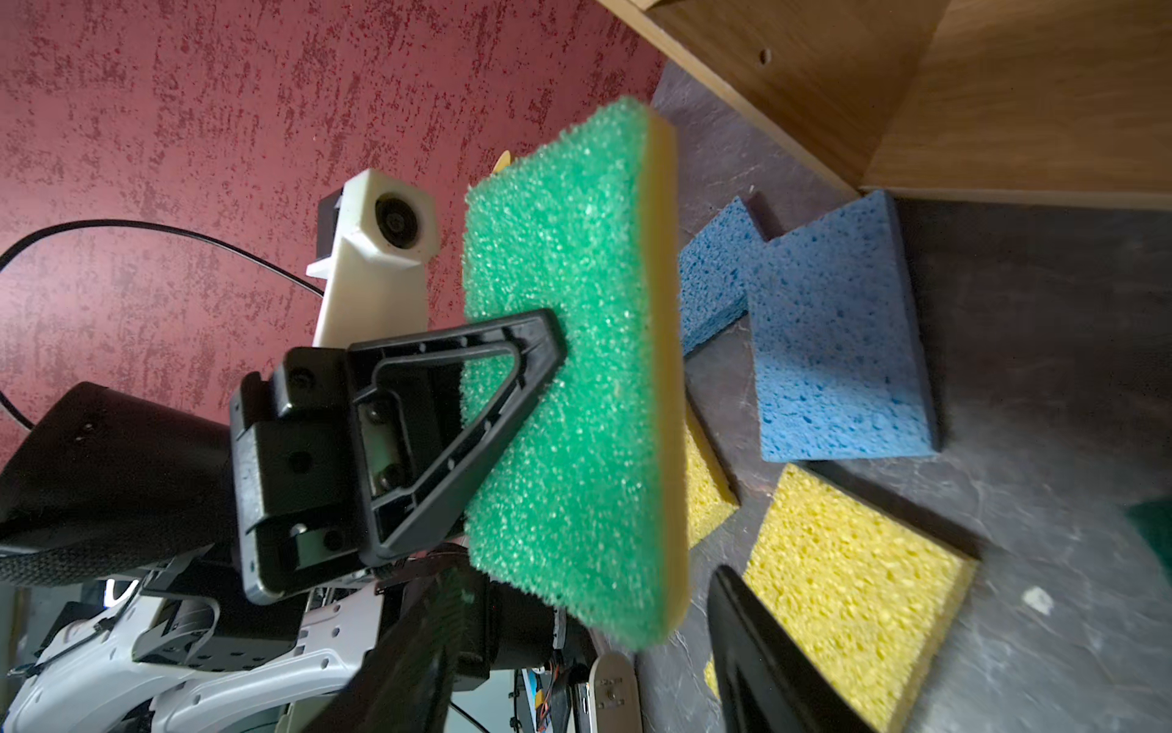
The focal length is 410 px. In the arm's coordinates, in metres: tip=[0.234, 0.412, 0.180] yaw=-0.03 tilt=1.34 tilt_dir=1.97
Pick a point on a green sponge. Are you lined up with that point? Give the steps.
Green sponge: at (575, 528)
Spot straight below the gripper: (914, 619)
Offset right in the image: about -0.005 m
Offset up in the image: about 0.015 m
Image right, in the arm's axes = (cos(yaw), sin(yaw)) = (cos(-0.03), sin(-0.03)) = (1.000, -0.030)
Image up, in the arm's axes = (-sin(yaw), cos(yaw)) = (0.030, 1.000)
Move = offset right * image right + offset up * image up = -0.005 * (1.000, -0.030) + 0.015 * (0.030, 1.000) = (-0.005, 0.015) m
New position = tip + move = (0.234, 0.412) + (-0.005, 0.015) = (0.229, 0.427) m
Length of the move = sqrt((-0.005)^2 + 0.015^2) = 0.016 m
Lined up (within 0.02 m)? 0.016 < 0.02, so yes
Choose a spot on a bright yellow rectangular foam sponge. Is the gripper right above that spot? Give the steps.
Bright yellow rectangular foam sponge: at (860, 586)
Spot straight below the gripper: (914, 619)
Offset right in the image: about -0.014 m
Offset up in the image: about 0.013 m
Image right, in the arm's axes = (cos(yaw), sin(yaw)) = (cos(-0.03), sin(-0.03)) = (1.000, -0.030)
Image up, in the arm's axes = (-sin(yaw), cos(yaw)) = (0.030, 1.000)
Move = offset right * image right + offset up * image up = -0.014 * (1.000, -0.030) + 0.013 * (0.030, 1.000) = (-0.014, 0.013) m
New position = tip + move = (0.234, 0.412) + (-0.014, 0.013) = (0.220, 0.425) m
Length of the move = sqrt((-0.014)^2 + 0.013^2) = 0.019 m
Lined up (within 0.02 m)? 0.019 < 0.02, so yes
